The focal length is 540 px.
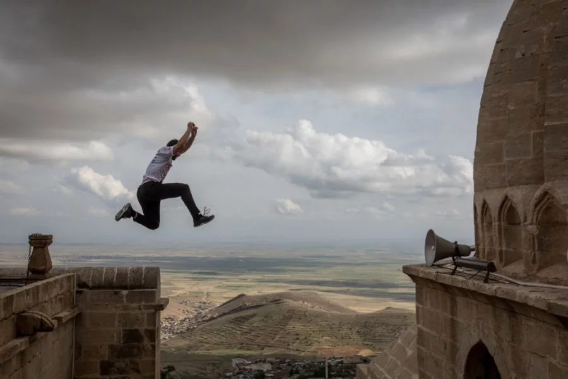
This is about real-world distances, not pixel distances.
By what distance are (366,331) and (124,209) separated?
103 ft

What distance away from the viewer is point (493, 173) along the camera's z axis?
7172 mm

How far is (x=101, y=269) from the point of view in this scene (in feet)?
30.5

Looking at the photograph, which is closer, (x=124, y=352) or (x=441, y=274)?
(x=441, y=274)

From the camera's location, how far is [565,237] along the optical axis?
5.98 m

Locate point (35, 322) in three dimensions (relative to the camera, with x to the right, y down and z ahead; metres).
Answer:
(-3.12, 1.67, 6.72)

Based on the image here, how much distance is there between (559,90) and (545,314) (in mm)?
2607

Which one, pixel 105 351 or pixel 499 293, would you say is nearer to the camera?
pixel 499 293

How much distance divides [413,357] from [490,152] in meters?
4.95

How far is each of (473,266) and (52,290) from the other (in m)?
5.96

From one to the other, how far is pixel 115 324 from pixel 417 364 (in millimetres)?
5170

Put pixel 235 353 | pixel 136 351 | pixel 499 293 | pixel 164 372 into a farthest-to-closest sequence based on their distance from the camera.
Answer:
pixel 235 353, pixel 164 372, pixel 136 351, pixel 499 293

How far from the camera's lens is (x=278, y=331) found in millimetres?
37719

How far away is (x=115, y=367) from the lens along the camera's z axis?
8914mm

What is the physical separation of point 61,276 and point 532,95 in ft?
24.0

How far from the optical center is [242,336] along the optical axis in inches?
1462

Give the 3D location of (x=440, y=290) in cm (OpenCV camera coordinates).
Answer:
(218, 140, 744)

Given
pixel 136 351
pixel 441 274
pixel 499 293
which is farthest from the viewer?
pixel 136 351

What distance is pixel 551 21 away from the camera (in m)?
6.73

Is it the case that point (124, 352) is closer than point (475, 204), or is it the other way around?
point (475, 204)

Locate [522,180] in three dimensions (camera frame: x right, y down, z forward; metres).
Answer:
(2.93, -0.10, 6.56)

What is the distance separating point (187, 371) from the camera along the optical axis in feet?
85.6

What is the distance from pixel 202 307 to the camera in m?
51.6
